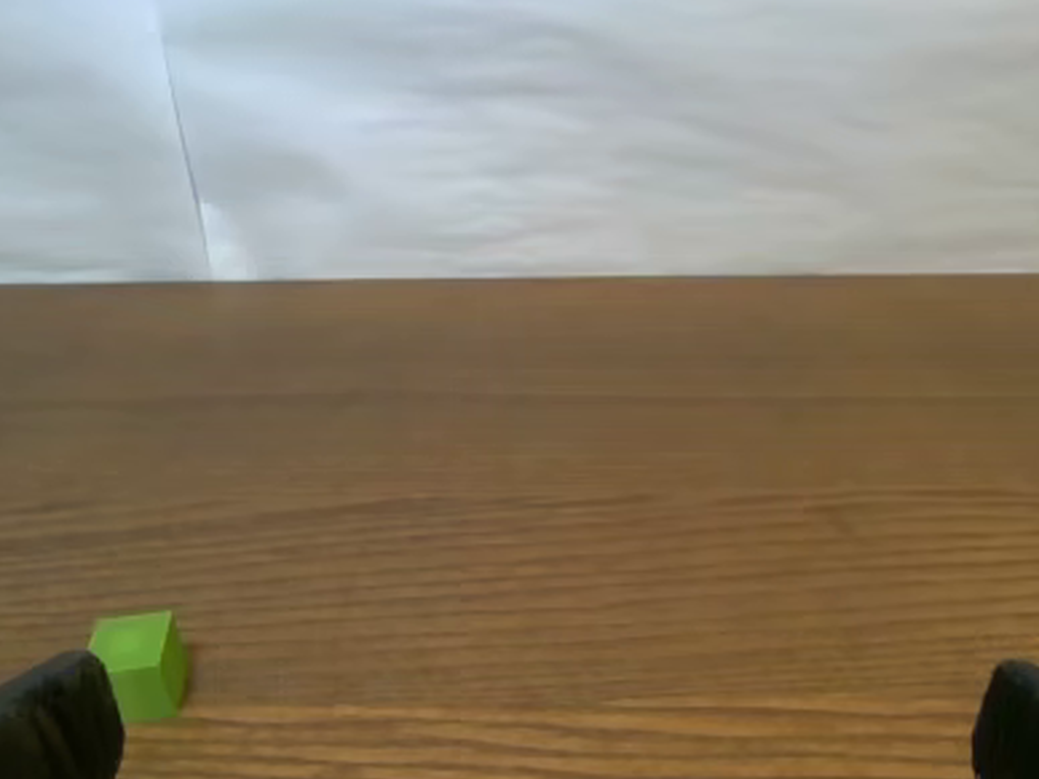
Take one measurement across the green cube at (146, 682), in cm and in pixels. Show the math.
Real size ≈ 3.7 cm
Endpoints: (130, 617), (156, 721)
Apparent size = sqrt((156 - 130)^2 + (721 - 617)^2) = 107 px
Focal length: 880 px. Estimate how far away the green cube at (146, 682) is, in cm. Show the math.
Depth = focal length * real size / apparent size = 880 * 3.7 / 107 = 30.4 cm
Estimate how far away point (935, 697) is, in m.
0.312
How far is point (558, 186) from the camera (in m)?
0.592
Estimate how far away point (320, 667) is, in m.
0.325
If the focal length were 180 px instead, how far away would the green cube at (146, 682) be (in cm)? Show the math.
Depth = focal length * real size / apparent size = 180 * 3.7 / 107 = 6.2 cm
